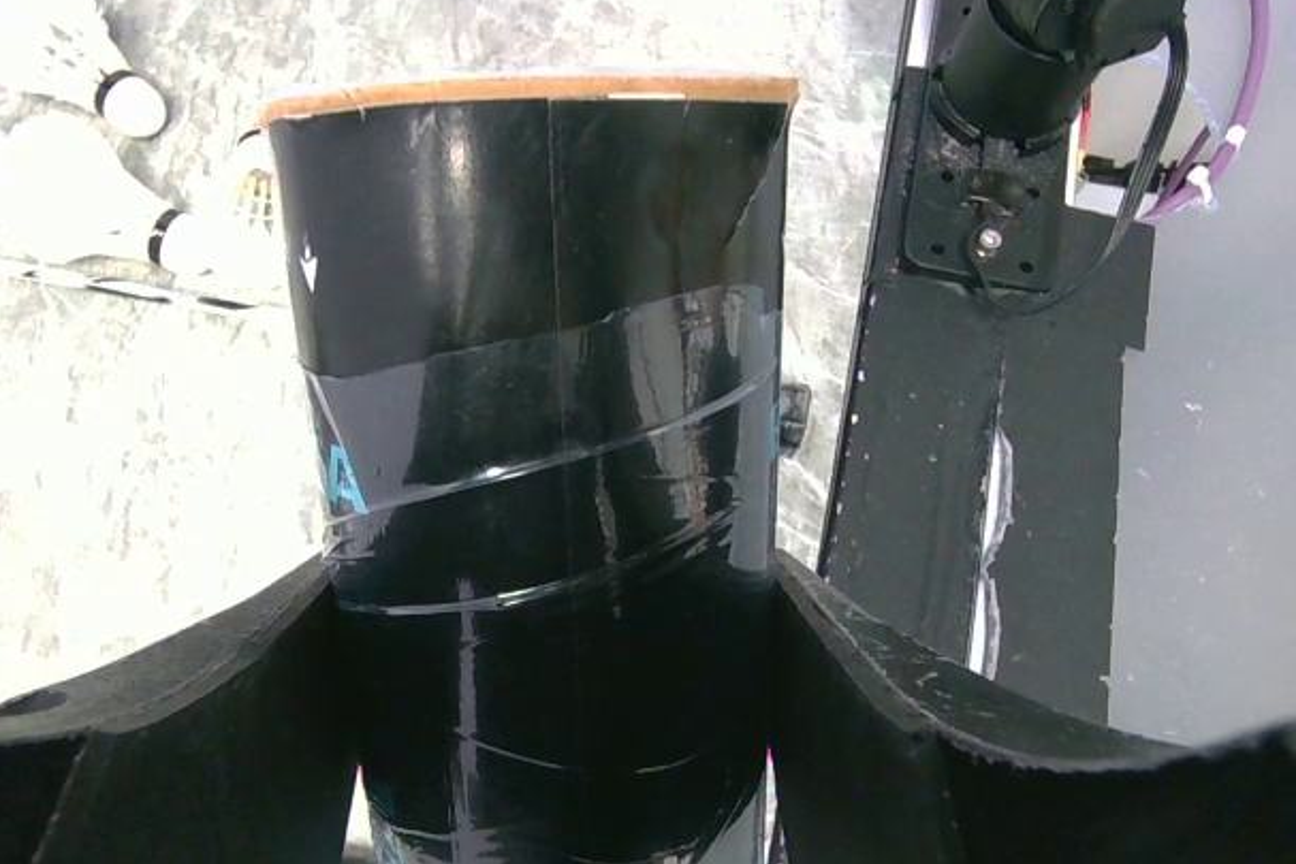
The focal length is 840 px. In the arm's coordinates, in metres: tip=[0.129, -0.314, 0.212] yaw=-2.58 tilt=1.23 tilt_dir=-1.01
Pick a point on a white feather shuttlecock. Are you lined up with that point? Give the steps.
White feather shuttlecock: pixel (37, 33)
Spot straight below the gripper: (576, 563)
Error right in the image ≈ -0.264 m
Error up in the image ≈ 0.282 m
Image right, in the arm's axes = (cos(yaw), sin(yaw)) = (cos(-2.58), sin(-2.58)) = (-0.846, -0.533)
Image up, in the arm's axes = (-sin(yaw), cos(yaw)) = (0.533, -0.846)
Move = error right × image right + error up × image up = -0.264 × (-0.846, -0.533) + 0.282 × (0.533, -0.846) = (0.374, -0.098) m
Target = tip + move = (0.129, -0.314) + (0.374, -0.098) = (0.503, -0.412) m
Length of the move = √(0.374² + (-0.098)²) = 0.387 m
Lined up (within 0.02 m)? 0.387 ≥ 0.02, so no
